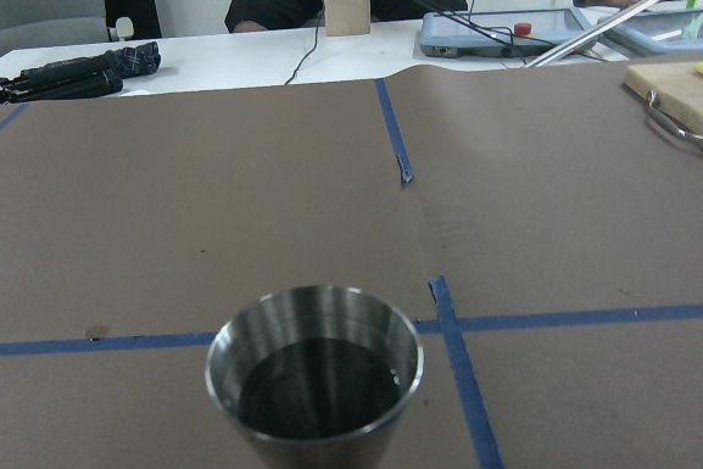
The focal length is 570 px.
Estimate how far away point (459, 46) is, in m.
0.984
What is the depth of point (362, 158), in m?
0.468
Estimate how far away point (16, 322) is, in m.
0.327
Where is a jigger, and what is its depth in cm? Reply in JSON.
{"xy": [314, 368], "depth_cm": 14.9}
